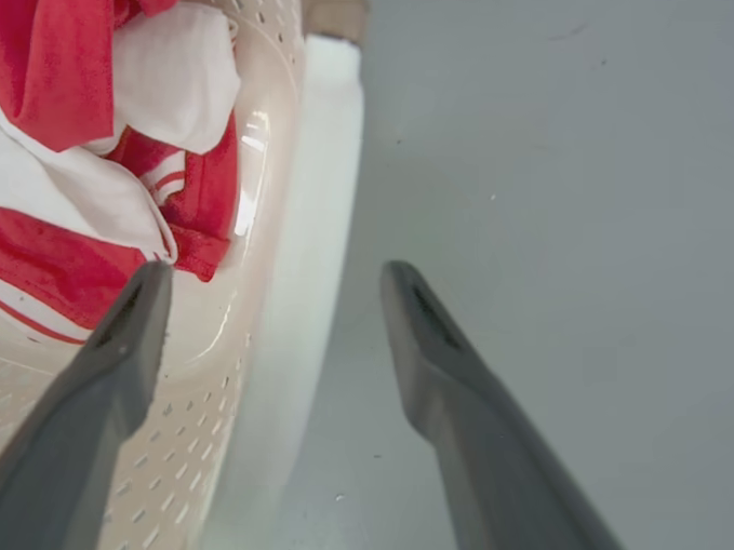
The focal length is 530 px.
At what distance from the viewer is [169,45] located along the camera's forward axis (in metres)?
0.191

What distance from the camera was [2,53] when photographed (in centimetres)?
16.0

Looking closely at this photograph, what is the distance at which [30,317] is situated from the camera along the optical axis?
0.235 m

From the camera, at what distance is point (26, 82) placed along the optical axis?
0.164 m

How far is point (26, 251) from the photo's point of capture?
211mm

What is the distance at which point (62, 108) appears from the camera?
172 mm

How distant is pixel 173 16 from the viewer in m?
0.187

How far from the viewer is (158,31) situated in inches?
7.36
